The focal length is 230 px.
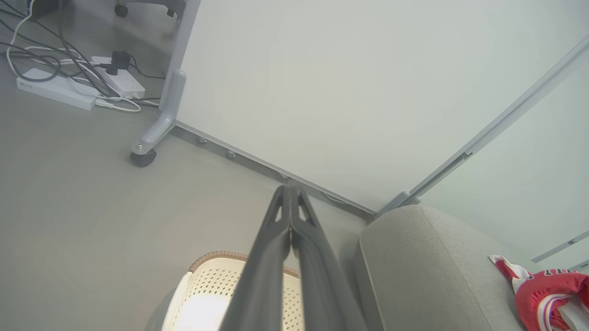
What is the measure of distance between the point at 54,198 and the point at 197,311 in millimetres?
372

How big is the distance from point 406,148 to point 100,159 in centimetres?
90.6

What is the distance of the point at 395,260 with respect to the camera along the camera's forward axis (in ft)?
1.84

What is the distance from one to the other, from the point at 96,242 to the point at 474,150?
3.613 ft

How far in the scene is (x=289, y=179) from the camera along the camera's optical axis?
87.3 cm

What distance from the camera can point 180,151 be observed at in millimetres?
711

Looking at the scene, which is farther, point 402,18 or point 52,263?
point 402,18

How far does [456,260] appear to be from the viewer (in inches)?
18.69

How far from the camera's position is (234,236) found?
1.957 ft

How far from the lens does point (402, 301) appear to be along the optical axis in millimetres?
500

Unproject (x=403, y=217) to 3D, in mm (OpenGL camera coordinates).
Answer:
(301, -161, -613)

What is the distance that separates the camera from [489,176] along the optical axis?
0.85m

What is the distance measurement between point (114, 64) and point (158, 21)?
0.86 m

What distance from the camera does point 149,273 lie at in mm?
438

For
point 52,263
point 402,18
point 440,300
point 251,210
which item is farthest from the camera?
point 251,210

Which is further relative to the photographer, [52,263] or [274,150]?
[274,150]

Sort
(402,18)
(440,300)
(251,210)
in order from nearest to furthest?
(440,300), (402,18), (251,210)

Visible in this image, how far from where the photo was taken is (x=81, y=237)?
0.42 m

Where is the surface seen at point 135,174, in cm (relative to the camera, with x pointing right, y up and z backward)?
(-40.8, -4.0, -57.5)

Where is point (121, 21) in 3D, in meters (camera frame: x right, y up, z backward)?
(-0.926, 0.742, -1.165)

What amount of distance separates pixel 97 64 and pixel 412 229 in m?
1.11

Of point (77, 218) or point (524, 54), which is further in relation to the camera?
point (524, 54)

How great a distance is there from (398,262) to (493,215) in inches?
30.64
